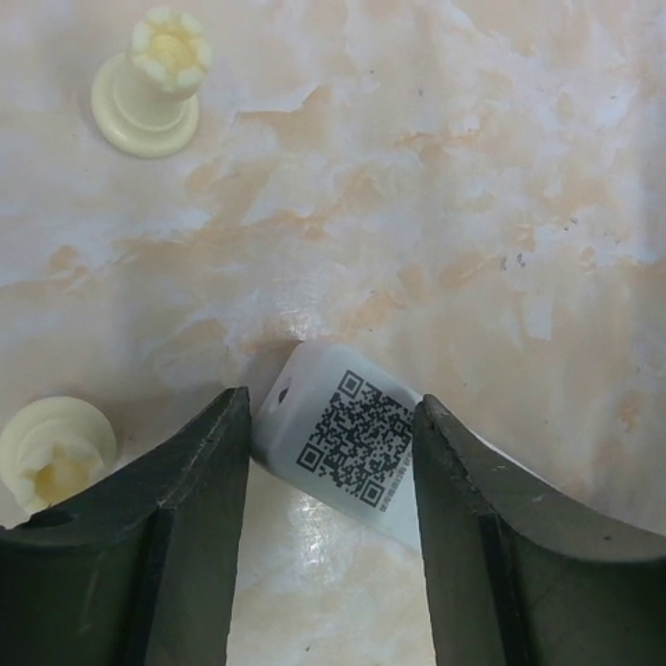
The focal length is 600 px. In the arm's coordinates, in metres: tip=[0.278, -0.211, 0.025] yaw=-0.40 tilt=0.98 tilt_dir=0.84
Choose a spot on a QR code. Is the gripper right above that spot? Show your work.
QR code: at (357, 454)
Where the gripper would land: (328, 411)
Gap right in the image ~ 0.006 m
Gap up in the image ~ -0.011 m
Image right, in the arm's axes = (cos(yaw), sin(yaw)) = (cos(-0.40), sin(-0.40)) = (0.921, -0.389)
Image up, in the arm's axes = (-sin(yaw), cos(yaw)) = (0.389, 0.921)
Move = gap right * image right + gap up * image up = 0.006 * (0.921, -0.389) + (-0.011) * (0.389, 0.921) = (0.001, -0.012) m
Goal = tip + move = (0.278, -0.211) + (0.001, -0.012) = (0.279, -0.223) m
Distance to move = sqrt(0.001**2 + (-0.012)**2) = 0.012 m
Lined up (within 0.02 m)? 0.012 < 0.02, so yes
